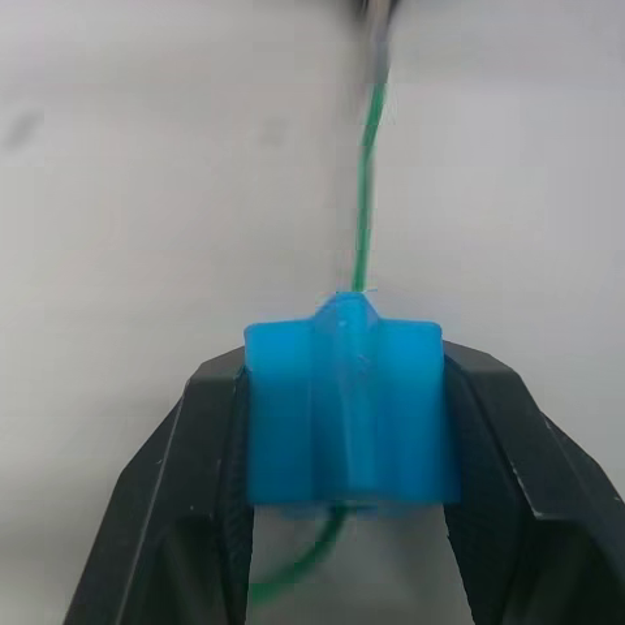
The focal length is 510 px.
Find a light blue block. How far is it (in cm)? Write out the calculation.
Position in the image: (350, 429)
Endpoints: (349, 293), (354, 502)
Span in the image = √((354 − 349)² + (502 − 293)²) = 209 px
True span ≈ 3.2 cm
Depth = focal length × true span / span in the image = 510 × 3.2 / 209 = 7.8 cm
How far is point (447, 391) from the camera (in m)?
0.079
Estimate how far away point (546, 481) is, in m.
0.061
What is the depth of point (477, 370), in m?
0.076
